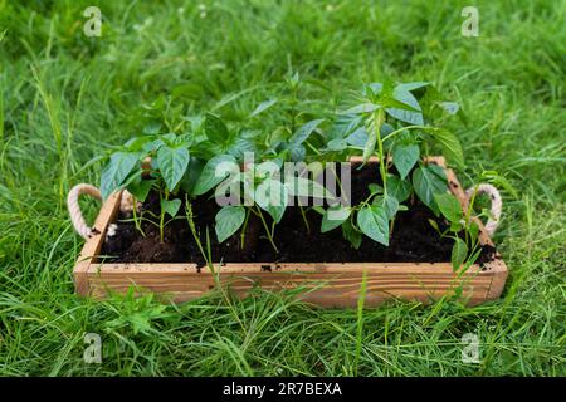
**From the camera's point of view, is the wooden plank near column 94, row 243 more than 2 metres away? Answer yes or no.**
No.

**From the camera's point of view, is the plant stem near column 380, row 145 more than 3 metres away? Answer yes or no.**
No.

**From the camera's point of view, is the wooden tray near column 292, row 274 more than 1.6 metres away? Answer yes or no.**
No.

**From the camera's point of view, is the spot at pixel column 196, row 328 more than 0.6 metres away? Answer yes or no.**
Yes.

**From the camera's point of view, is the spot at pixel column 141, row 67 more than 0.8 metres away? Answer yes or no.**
Yes.

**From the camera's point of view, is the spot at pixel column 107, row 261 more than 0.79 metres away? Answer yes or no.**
Yes.

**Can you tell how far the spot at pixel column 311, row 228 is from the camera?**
1.192 metres.

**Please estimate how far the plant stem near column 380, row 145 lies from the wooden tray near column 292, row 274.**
0.187 metres.

